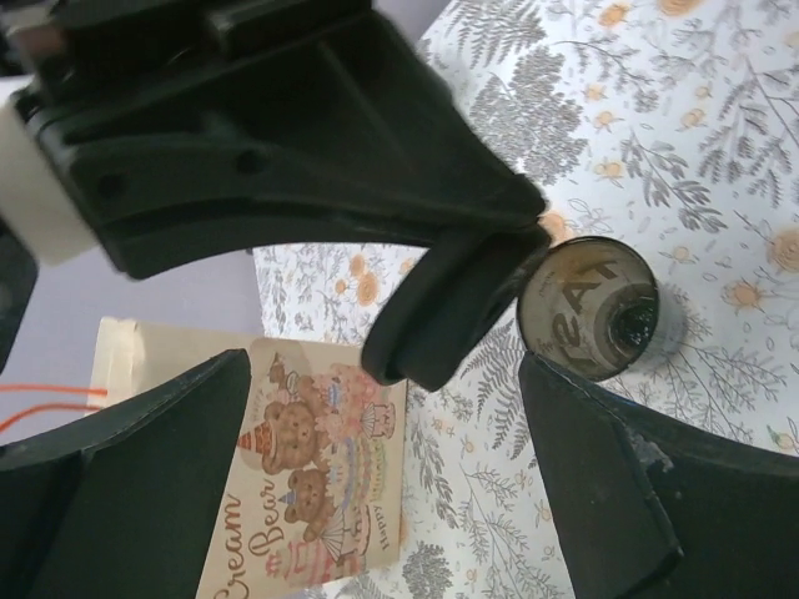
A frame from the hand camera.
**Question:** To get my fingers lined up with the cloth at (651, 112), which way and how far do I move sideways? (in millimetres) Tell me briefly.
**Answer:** Roughly 200 mm right for the cloth at (651, 112).

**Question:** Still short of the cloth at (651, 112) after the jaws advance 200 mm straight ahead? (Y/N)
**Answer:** Y

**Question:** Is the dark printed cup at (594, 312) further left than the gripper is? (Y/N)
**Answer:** N

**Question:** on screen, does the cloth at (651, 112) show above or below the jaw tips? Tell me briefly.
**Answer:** The cloth at (651, 112) appears above the jaw tips in the photo.

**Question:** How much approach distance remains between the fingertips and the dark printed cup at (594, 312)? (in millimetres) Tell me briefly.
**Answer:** The dark printed cup at (594, 312): 148 mm.

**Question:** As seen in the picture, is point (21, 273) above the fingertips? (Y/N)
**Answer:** Y.

